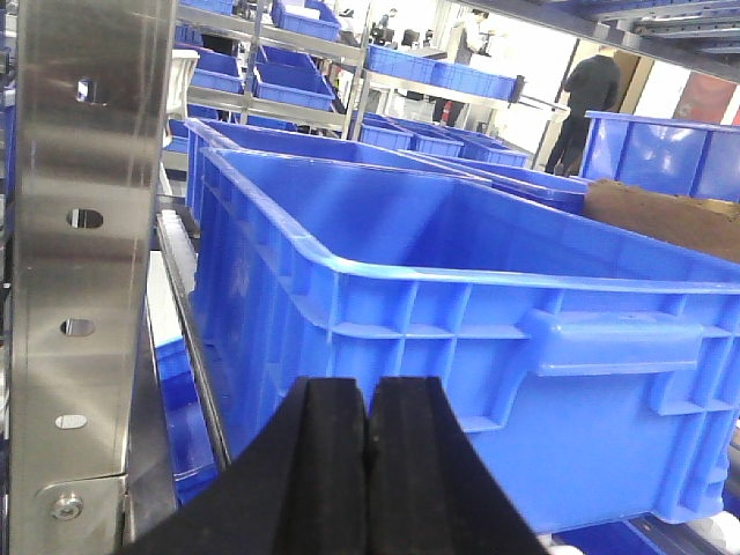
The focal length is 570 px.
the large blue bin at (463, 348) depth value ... 27.2 centimetres
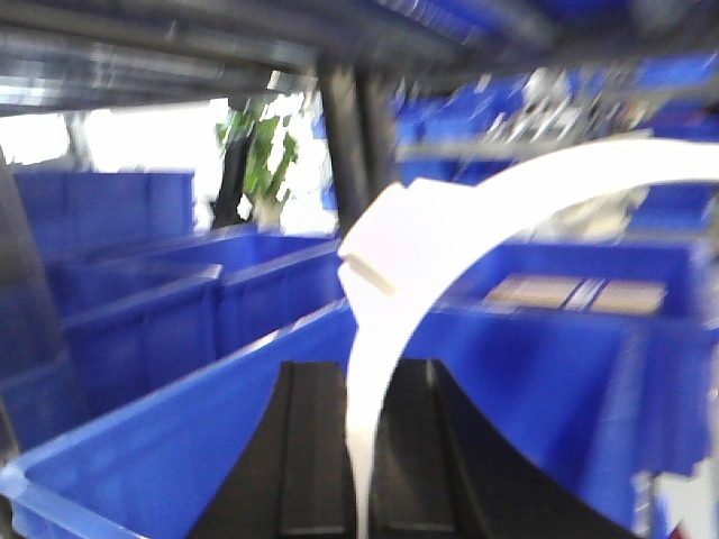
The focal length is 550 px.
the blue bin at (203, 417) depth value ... 46.3 centimetres
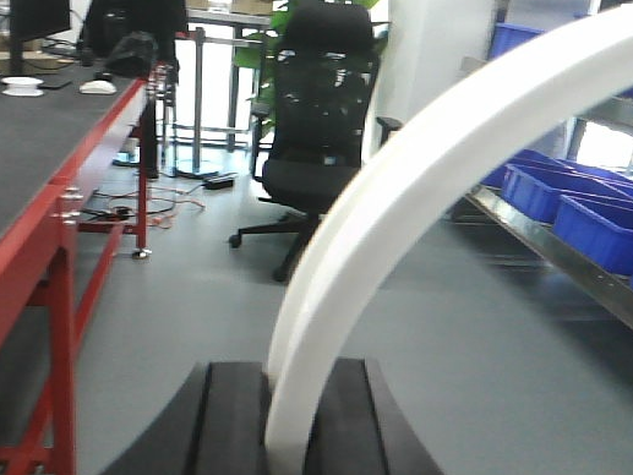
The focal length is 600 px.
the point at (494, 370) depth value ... 204.0 centimetres
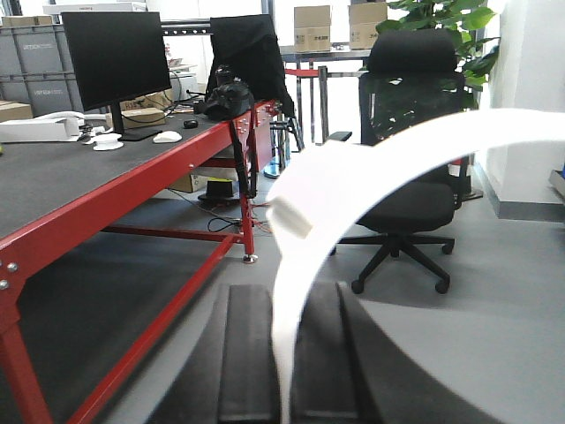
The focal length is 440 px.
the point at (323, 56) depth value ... 295.4 centimetres
